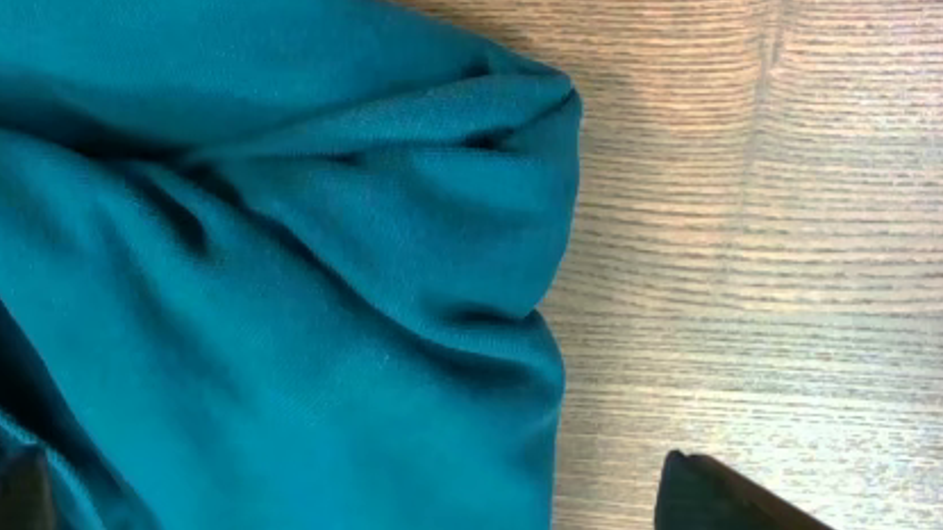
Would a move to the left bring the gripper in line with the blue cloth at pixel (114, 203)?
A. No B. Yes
B
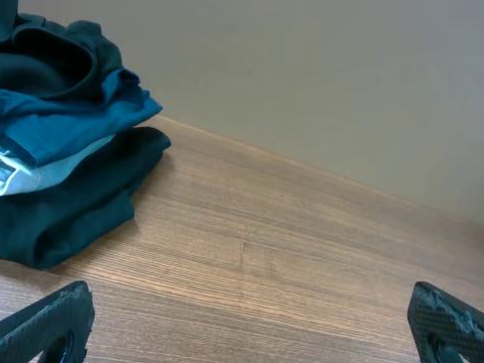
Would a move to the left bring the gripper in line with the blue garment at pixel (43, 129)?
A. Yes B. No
A
